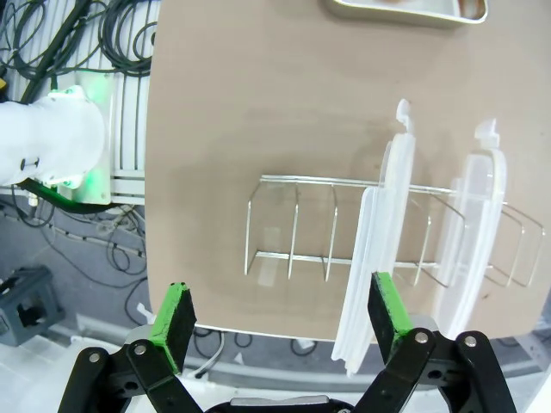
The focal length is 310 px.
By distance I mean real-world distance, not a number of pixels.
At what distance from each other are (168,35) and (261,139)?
16.8 cm

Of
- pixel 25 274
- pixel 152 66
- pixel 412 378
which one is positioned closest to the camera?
pixel 412 378

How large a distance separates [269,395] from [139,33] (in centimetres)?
154.2

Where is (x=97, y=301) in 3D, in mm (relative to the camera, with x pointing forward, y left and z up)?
(1435, 939, -467)

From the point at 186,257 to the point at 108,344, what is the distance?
1450 millimetres

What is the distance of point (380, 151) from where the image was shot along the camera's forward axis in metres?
0.322

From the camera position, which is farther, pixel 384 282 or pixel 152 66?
pixel 152 66

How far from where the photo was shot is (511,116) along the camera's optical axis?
29.7 cm

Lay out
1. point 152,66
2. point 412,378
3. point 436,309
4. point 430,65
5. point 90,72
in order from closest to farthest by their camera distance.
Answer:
1. point 412,378
2. point 430,65
3. point 152,66
4. point 436,309
5. point 90,72

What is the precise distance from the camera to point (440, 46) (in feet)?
0.944

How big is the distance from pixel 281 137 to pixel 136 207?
1.128m

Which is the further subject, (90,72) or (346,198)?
(90,72)

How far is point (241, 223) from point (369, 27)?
0.264 m

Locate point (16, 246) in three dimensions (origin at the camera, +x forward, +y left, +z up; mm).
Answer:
(1422, 1555, -199)

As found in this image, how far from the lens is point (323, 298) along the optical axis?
0.366m

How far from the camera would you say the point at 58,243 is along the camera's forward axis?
1383 mm

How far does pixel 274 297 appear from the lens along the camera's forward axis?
0.370 m

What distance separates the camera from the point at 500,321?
1.185 feet

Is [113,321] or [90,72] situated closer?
[90,72]

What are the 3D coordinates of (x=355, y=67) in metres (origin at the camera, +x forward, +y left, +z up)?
(0.304, -0.085, 0.156)

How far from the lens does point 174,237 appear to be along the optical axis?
362 mm

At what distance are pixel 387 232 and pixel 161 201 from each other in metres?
0.268

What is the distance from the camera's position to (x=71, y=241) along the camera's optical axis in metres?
1.368
